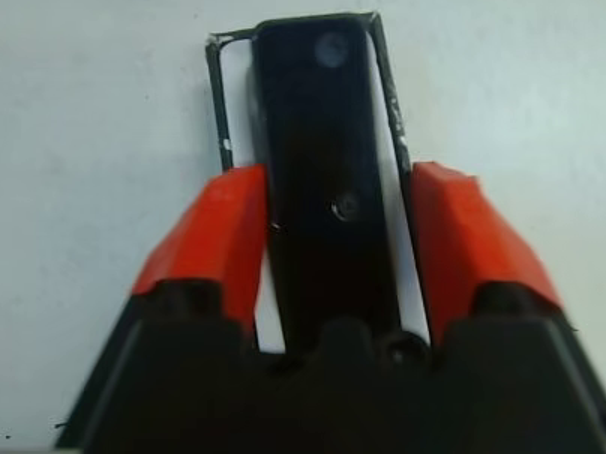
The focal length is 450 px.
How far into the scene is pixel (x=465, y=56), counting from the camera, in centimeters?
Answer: Roughly 14.4 centimeters.
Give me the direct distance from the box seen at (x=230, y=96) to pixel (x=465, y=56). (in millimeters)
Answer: roughly 79 millimeters
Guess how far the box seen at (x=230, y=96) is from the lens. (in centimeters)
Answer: That's 13.0 centimeters.
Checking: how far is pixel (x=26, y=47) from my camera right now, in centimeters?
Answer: The depth is 15.1 centimeters.
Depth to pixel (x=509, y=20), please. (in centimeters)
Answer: Somewhere near 14.5 centimeters.
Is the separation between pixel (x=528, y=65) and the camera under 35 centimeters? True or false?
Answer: true
